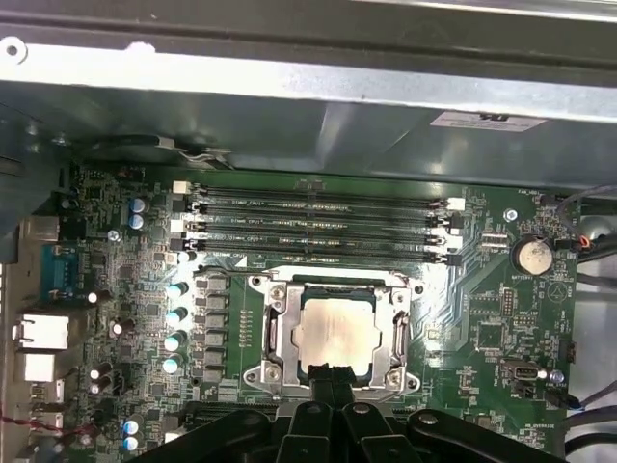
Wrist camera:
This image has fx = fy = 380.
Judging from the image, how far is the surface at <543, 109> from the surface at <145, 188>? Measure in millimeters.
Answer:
203
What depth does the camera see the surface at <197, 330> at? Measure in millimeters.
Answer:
221
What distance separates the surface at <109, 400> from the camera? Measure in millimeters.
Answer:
221
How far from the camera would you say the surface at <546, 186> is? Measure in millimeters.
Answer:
219
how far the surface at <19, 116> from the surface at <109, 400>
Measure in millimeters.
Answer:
163
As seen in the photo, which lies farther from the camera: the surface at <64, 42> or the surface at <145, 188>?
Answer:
surface at <145, 188>
